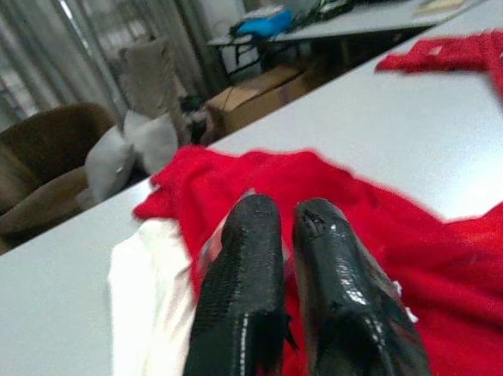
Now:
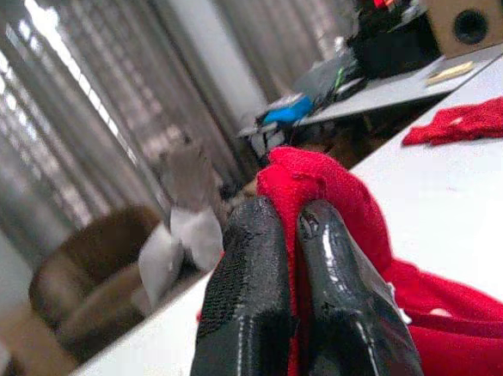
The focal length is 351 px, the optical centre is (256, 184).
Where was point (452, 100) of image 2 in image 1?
[436, 31]
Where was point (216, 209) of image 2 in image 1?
[174, 118]
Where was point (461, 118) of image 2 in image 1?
[440, 49]
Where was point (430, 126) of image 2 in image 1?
[407, 54]
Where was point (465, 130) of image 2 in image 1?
[442, 60]
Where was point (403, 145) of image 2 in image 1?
[377, 70]
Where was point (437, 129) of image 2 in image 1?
[413, 57]
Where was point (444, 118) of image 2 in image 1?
[423, 47]
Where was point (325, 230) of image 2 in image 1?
on the gripper
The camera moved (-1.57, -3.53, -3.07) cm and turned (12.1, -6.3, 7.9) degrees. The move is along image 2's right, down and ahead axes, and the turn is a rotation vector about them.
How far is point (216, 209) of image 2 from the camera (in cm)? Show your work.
In image 1: (174, 118)
Lens distortion: small
Corrected for the turn = (174, 118) rotated by (-12.1, 6.3, -7.9) degrees = (212, 202)
Parallax in y = 202 - 209 = -7 px, too small to triangulate
Estimated depth: about 138.1 cm
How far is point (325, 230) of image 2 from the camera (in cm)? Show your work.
In image 1: it moves with the camera, so can't triangulate
Estimated depth: about 7.3 cm
